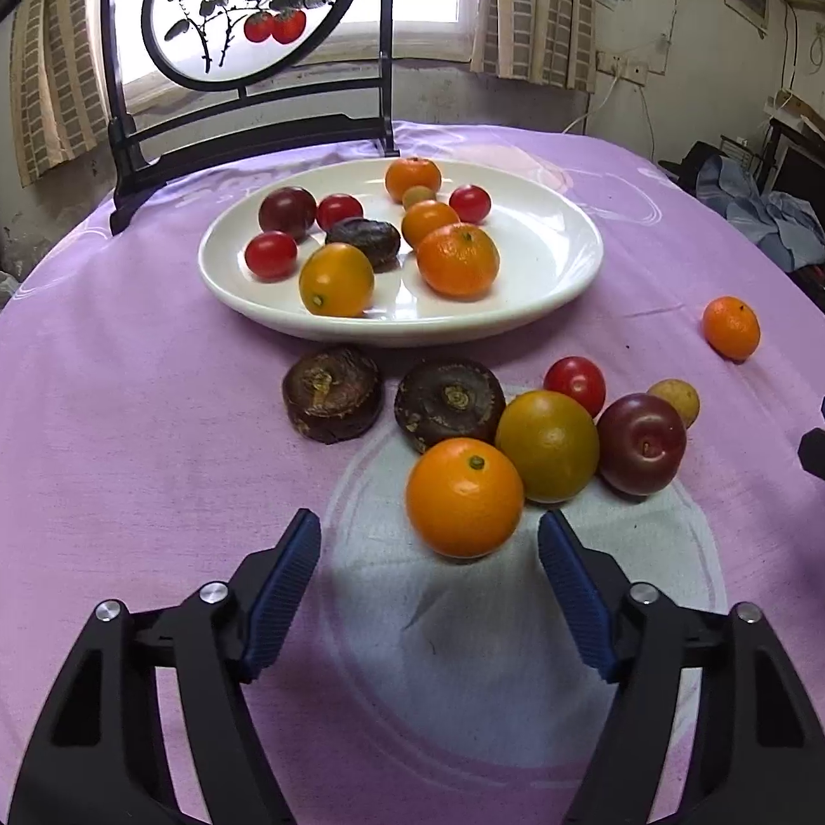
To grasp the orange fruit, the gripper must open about 35 mm.
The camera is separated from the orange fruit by 105 mm.
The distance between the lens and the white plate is 220 mm.
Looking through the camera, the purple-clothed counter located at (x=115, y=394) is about 162 mm away.
